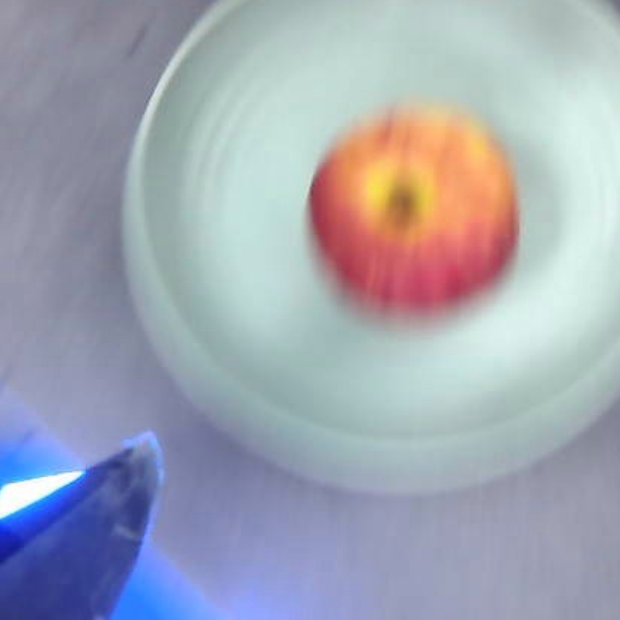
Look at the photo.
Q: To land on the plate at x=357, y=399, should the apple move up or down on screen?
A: down
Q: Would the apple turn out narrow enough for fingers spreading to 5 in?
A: yep
